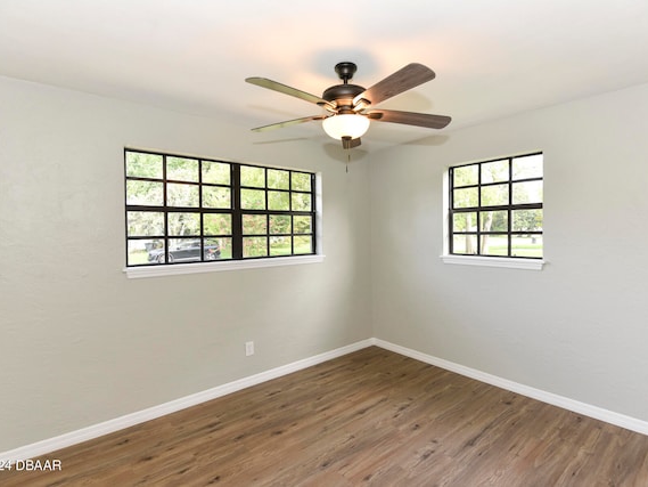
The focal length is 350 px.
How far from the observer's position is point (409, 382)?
3363 mm

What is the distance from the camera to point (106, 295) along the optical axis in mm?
2654

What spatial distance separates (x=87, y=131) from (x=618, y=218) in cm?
395

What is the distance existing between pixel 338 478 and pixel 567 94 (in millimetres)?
3132

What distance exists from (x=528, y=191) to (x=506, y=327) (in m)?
1.27

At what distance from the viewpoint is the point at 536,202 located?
118 inches

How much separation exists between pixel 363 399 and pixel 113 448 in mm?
1910

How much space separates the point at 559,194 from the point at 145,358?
3.63 m

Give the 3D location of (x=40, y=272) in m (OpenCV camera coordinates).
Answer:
(-1.92, 0.19, 2.42)

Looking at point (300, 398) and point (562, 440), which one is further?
point (300, 398)

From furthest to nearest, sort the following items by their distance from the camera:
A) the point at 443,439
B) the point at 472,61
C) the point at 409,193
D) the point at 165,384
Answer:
the point at 409,193
the point at 165,384
the point at 443,439
the point at 472,61

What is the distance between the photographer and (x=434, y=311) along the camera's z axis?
379 cm

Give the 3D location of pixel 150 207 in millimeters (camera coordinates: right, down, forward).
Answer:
(-1408, -297, 2881)

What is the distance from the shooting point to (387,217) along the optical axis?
13.9ft

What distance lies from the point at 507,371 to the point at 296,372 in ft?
6.76

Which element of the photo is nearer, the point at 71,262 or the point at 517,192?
the point at 71,262

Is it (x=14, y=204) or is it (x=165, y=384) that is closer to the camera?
(x=14, y=204)

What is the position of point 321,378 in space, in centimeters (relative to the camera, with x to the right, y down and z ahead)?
(-2, 136, 351)

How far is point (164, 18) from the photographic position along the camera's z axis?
1.68 meters

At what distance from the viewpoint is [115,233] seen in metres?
2.69

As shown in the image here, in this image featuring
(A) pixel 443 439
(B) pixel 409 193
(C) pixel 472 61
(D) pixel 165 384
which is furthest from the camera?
(B) pixel 409 193

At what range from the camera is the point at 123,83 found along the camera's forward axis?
2.40 meters

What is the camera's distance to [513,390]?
10.2 ft
